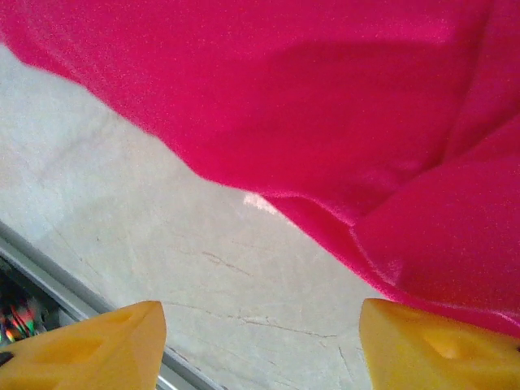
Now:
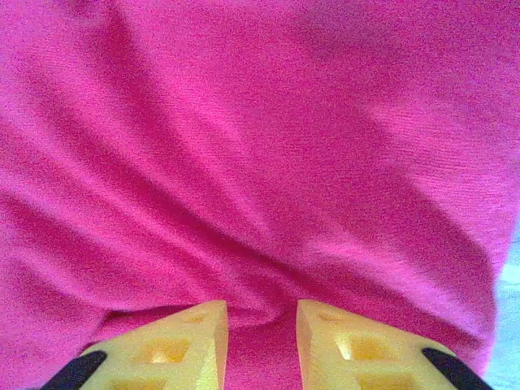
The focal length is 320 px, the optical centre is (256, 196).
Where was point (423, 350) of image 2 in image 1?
on the gripper
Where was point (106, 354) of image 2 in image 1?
on the gripper
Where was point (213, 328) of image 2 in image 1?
on the gripper
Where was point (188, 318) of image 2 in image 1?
on the gripper
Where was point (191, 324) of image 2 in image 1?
on the gripper
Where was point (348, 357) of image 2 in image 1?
on the gripper
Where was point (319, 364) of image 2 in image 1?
on the gripper
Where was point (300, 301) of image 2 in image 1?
on the gripper
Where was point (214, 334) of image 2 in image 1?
on the gripper
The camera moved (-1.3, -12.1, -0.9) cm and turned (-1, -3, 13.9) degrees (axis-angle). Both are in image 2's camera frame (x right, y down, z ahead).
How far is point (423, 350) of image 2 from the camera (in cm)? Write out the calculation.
Same point in image 1: it moves with the camera, so can't triangulate
Depth by eye ~ 6.2 cm
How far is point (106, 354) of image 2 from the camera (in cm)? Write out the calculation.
Same point in image 1: it moves with the camera, so can't triangulate
Depth by eye ~ 6.3 cm
